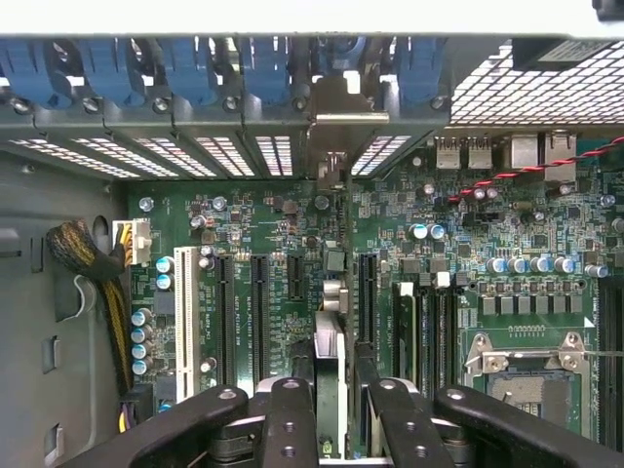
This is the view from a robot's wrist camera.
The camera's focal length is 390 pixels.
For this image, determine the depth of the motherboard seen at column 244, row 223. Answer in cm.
22.1
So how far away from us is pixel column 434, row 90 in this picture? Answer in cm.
10.5
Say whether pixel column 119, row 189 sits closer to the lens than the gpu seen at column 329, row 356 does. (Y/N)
N
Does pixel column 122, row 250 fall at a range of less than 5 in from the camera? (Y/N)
N
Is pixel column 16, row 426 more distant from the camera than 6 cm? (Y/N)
Y
